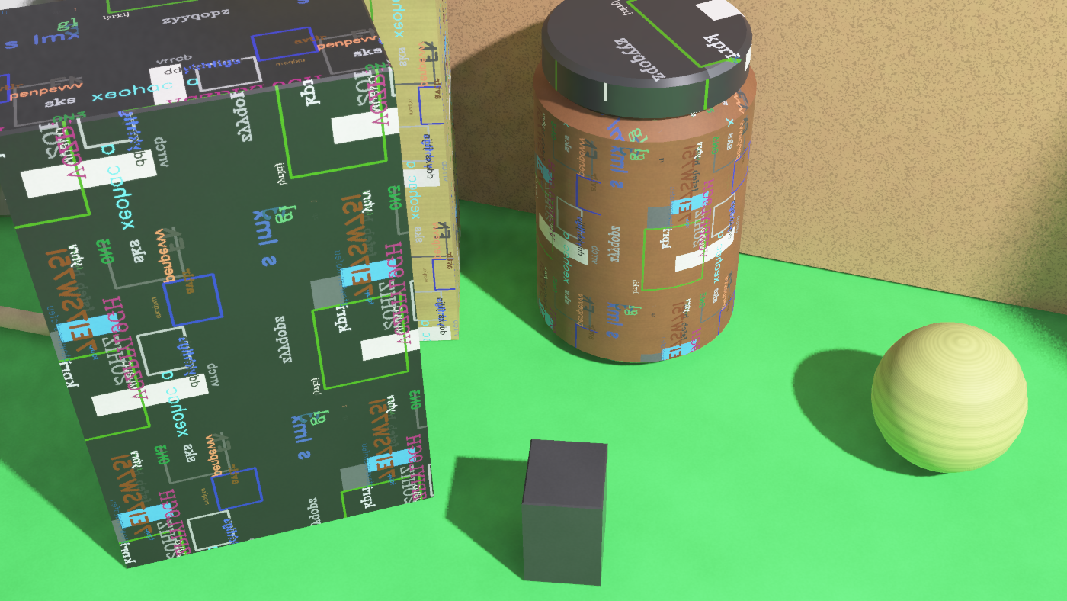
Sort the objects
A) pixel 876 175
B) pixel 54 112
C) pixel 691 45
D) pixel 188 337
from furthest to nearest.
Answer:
pixel 876 175
pixel 691 45
pixel 188 337
pixel 54 112

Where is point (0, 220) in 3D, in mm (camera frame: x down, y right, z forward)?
(-33, -223, 572)

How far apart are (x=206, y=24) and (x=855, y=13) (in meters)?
0.222

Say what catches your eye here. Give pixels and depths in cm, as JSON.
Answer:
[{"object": "ball", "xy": [949, 397], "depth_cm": 42.5}, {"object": "block", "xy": [565, 512], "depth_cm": 40.2}]

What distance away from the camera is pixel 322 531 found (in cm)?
44.2

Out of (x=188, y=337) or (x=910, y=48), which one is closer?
(x=188, y=337)

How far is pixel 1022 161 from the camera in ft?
1.574

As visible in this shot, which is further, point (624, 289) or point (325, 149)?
point (624, 289)

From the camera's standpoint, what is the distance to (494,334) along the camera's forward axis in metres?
0.513

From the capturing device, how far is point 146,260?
360 mm

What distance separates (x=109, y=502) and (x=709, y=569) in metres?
0.184

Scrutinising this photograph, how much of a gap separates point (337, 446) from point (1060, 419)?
24.9 centimetres

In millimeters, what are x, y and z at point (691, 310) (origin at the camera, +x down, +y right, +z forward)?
(4, 56, 481)

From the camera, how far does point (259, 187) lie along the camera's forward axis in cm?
35.6

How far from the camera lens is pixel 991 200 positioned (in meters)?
0.493

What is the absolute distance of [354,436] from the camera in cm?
42.3

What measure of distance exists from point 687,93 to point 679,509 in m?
0.134

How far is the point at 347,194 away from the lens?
1.200 ft
